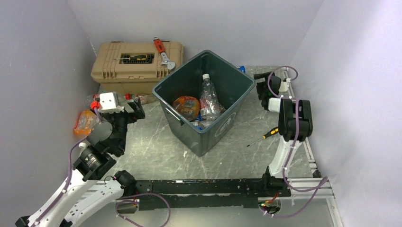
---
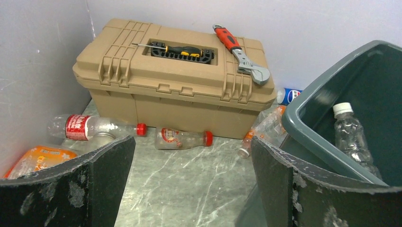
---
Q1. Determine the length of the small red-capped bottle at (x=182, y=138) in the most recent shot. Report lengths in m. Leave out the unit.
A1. 0.149

